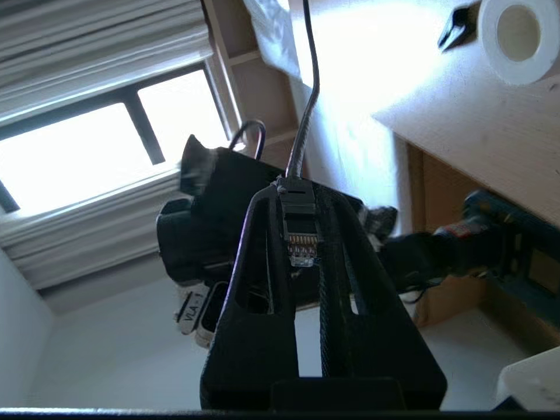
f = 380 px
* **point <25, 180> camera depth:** 273 centimeters
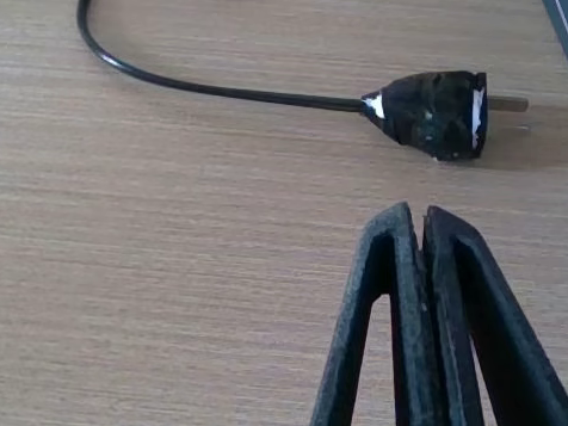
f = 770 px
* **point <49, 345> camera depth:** 24 centimeters
